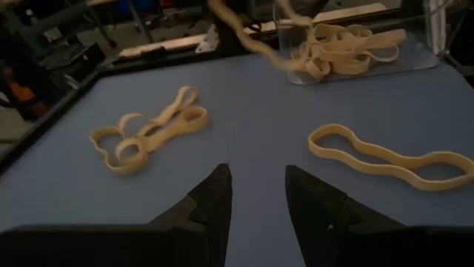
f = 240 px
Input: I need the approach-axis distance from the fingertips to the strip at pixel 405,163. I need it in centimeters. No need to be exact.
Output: 12 centimeters
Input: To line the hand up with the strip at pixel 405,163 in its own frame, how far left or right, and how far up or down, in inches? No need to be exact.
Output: 6 inches right, then 2 inches down
